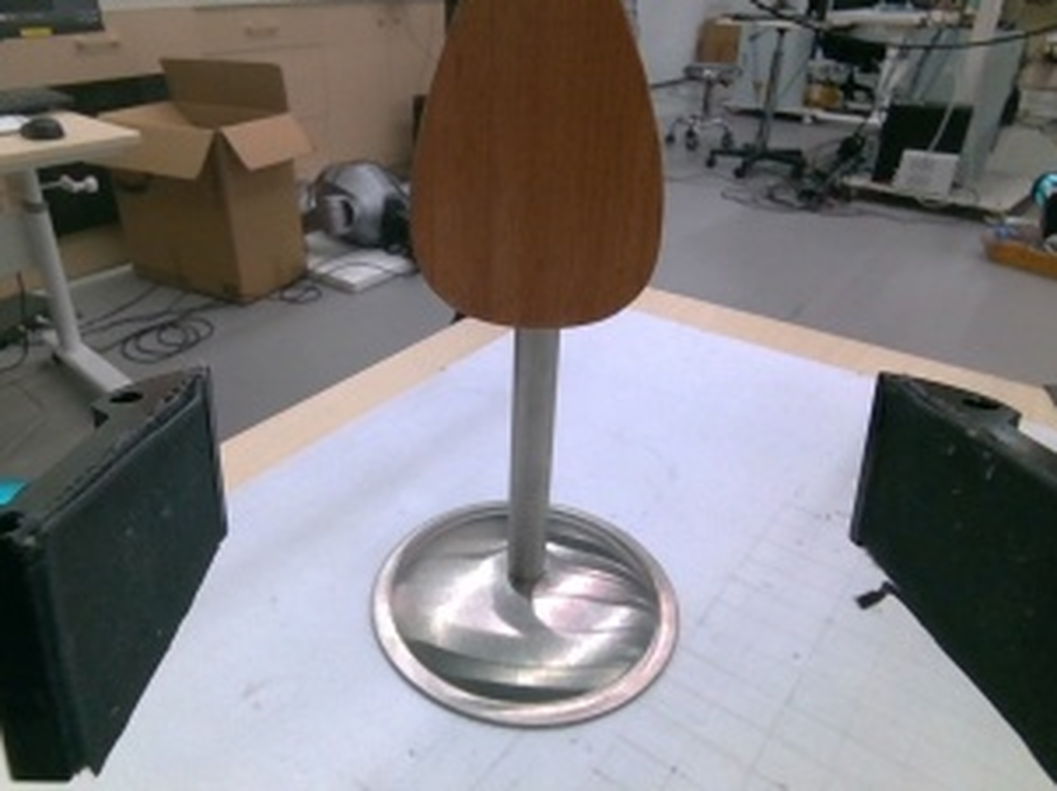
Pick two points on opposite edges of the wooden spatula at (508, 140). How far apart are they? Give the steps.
Physical size ≈ 6.7 cm
Endpoints: (421, 140), (656, 140)
Size in pixels = 656 - 421 = 235 px
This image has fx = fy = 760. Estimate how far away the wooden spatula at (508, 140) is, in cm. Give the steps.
Depth = focal length · physical size / size in pixels = 760 · 6.7 / 235 = 21.7 cm
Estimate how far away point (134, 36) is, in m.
2.51
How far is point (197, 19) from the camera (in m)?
2.67
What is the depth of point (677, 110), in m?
5.21
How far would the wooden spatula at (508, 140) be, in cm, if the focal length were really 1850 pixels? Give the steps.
Depth = focal length · physical size / size in pixels = 1850 · 6.7 / 235 = 52.7 cm
